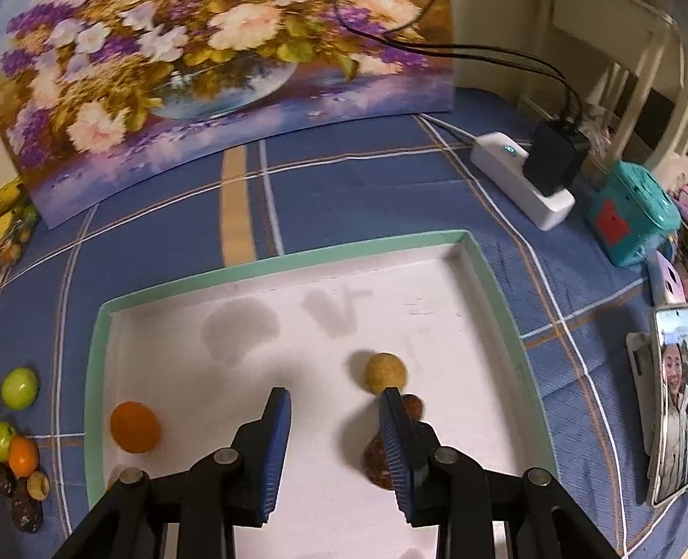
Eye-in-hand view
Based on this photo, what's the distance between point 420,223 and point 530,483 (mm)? In the real scene, point 420,223 and point 530,483 are separated by 223 millimeters, point to point.
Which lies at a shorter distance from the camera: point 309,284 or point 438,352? Checking point 309,284 against point 438,352, the one with less depth is point 438,352.
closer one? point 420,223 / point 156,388 From the camera's viewpoint, the closer of point 420,223 and point 156,388 is point 156,388.
